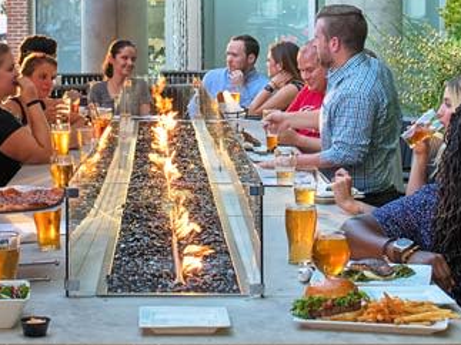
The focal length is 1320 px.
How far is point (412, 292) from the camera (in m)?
3.652
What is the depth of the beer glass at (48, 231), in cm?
423.0
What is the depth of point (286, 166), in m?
5.668
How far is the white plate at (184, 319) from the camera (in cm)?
326.4
